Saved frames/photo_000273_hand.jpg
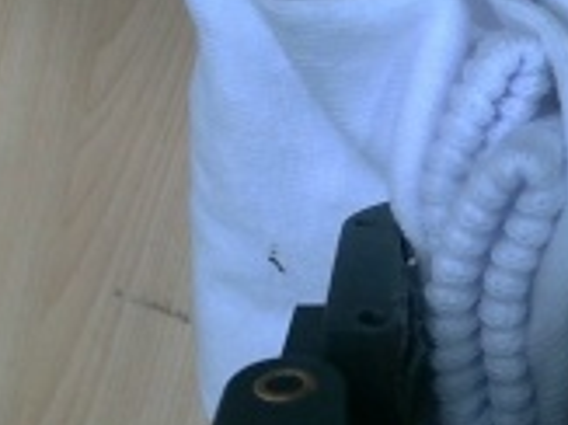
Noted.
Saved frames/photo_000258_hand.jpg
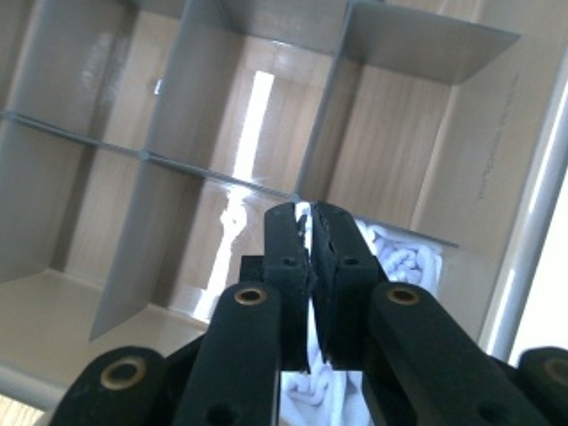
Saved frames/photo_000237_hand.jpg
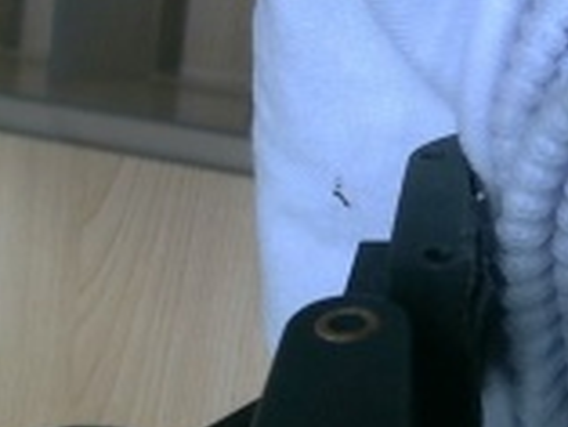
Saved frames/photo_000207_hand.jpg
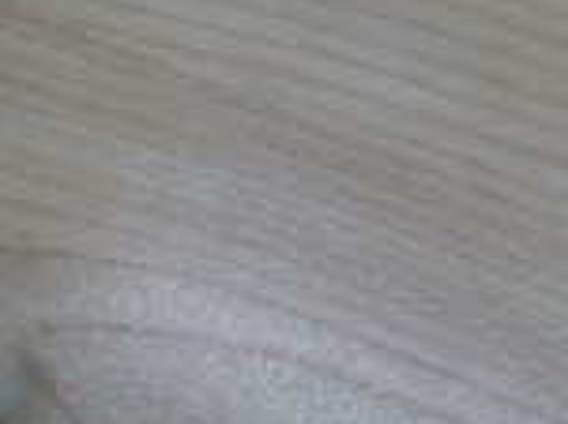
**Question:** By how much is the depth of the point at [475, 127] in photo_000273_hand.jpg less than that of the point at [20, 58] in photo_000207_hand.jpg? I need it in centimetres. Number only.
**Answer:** 7.4

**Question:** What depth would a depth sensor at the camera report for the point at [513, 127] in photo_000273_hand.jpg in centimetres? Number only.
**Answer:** 8.8

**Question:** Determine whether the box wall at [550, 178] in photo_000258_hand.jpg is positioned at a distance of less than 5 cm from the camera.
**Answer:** no

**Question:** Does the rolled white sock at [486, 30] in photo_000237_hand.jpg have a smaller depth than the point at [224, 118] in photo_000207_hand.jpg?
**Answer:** yes

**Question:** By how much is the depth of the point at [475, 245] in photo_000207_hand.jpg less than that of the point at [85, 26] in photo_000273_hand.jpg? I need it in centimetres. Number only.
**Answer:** 13.7

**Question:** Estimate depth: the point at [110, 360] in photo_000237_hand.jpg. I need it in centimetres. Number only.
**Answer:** 29.2

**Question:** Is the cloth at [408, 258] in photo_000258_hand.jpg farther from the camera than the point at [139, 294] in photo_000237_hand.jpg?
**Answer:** no

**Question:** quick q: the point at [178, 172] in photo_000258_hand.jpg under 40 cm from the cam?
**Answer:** yes

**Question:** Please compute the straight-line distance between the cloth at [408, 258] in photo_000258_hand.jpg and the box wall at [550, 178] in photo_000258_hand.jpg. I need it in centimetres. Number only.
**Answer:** 4.9

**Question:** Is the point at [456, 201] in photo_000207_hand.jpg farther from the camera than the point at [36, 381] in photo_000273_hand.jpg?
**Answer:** no

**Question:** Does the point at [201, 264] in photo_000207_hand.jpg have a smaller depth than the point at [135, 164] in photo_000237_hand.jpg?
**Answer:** yes

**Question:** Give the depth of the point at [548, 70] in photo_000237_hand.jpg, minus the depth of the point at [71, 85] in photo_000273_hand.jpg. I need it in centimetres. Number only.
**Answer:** -19.1

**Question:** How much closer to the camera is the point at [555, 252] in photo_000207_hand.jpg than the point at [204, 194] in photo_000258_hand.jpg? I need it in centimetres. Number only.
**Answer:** 5.2

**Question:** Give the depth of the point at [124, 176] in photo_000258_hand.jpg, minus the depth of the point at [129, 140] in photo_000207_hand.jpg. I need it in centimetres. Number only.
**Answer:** 4.0

